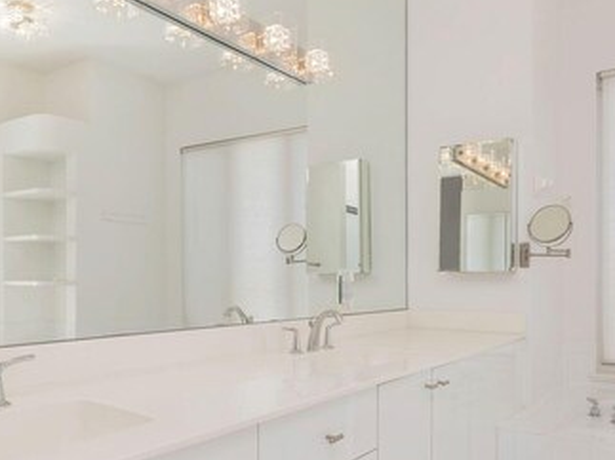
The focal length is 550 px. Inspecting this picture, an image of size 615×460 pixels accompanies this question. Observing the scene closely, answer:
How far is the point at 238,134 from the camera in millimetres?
2035

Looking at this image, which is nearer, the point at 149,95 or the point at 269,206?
the point at 149,95

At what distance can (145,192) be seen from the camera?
169 cm

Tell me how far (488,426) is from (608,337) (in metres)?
1.35

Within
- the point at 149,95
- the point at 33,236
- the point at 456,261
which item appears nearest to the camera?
the point at 33,236

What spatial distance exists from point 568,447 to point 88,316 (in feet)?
6.09

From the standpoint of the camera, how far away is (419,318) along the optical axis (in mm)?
2825

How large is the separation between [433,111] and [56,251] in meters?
2.06

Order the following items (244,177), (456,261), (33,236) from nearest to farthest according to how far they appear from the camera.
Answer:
(33,236), (244,177), (456,261)

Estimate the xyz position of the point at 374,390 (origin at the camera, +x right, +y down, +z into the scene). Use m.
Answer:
(0.18, 0.43, 1.40)

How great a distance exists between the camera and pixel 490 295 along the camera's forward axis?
2.62m

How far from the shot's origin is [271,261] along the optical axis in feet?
6.86

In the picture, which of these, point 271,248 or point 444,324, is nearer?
point 271,248

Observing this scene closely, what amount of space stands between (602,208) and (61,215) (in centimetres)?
284

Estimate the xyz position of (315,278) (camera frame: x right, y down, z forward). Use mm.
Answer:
(34, 209, 2281)

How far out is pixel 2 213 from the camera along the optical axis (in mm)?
1319

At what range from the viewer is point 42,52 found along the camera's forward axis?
1419 mm

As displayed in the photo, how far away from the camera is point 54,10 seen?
4.78 feet

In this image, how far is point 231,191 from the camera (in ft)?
6.45

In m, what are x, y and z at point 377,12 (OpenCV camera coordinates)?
(0.35, -1.06, 2.85)

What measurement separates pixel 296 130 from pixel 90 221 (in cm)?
100

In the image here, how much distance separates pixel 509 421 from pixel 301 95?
1639 mm
